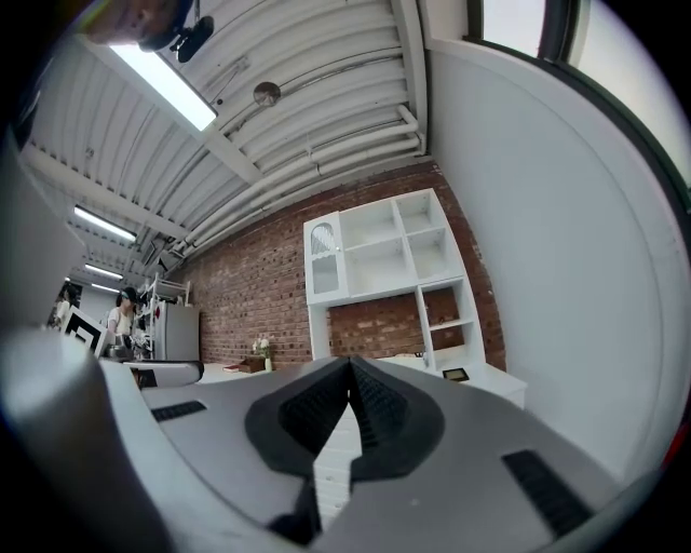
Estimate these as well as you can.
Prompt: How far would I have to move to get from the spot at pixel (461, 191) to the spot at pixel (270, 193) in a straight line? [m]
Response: 1.84

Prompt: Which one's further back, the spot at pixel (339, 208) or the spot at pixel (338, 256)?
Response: spot at pixel (339, 208)

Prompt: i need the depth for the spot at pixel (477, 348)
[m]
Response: 0.70

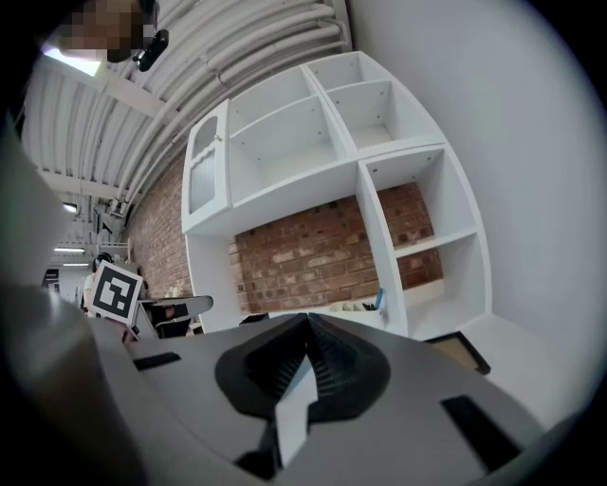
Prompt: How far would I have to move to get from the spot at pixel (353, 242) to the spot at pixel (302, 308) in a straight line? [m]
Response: 0.39

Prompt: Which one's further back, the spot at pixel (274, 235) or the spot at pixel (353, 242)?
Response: spot at pixel (274, 235)

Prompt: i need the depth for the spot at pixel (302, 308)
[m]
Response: 0.66

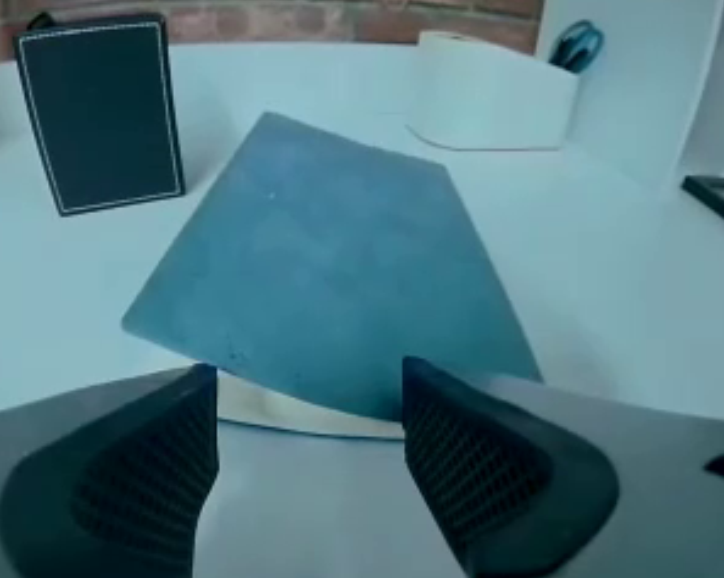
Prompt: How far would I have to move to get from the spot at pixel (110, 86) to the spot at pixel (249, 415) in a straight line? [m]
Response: 0.18

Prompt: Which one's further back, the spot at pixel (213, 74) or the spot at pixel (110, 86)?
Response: spot at pixel (213, 74)

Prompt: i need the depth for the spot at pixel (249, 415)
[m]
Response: 0.13

